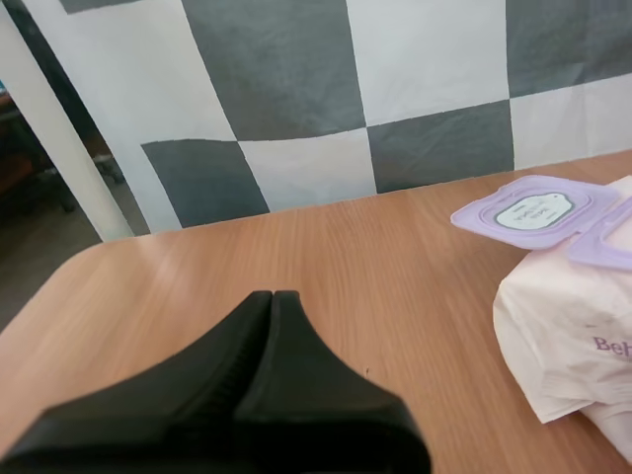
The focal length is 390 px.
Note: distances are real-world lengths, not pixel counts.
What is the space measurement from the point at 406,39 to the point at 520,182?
19.5 centimetres

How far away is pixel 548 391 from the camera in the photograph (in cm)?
19.7

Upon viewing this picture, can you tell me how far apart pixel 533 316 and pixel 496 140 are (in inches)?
10.45

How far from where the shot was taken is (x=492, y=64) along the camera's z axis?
0.39 meters

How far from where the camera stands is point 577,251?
0.653 feet

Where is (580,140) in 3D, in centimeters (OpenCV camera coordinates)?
(27.9, -10.3, 41.3)

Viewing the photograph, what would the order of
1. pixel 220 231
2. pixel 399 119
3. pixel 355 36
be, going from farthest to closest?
pixel 220 231 > pixel 399 119 > pixel 355 36

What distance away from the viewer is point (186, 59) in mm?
390

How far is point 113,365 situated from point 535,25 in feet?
1.67

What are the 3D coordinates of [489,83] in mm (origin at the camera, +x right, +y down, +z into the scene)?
(175, -160, 400)

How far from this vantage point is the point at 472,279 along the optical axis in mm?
304

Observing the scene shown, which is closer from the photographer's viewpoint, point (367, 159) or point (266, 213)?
point (367, 159)

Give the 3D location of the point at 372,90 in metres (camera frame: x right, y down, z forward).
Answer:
(0.052, -0.153, 0.403)

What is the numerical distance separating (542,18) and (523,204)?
239mm

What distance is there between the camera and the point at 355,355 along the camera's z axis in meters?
0.27

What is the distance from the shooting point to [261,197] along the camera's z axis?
0.46 metres

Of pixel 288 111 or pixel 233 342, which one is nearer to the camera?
pixel 233 342

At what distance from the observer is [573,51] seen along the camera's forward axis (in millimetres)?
386

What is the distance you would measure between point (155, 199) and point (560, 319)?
1.456 ft

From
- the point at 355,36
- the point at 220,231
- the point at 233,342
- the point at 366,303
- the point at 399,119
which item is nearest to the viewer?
the point at 233,342

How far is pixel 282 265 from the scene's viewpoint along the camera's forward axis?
38.3 centimetres

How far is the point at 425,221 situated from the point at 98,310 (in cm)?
34.7

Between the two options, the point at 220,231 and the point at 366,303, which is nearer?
the point at 366,303
